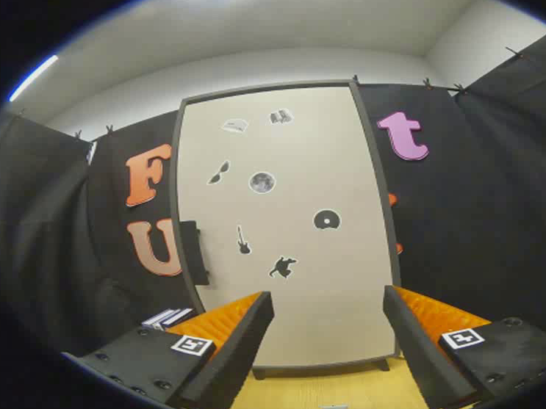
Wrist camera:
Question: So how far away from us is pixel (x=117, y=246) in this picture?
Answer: 41 inches.

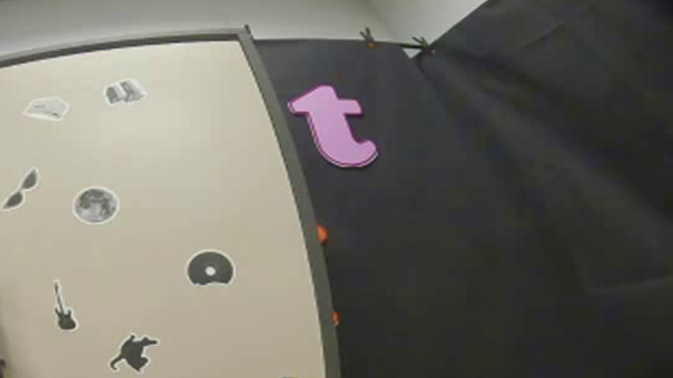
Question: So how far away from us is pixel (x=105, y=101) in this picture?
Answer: 15 inches.

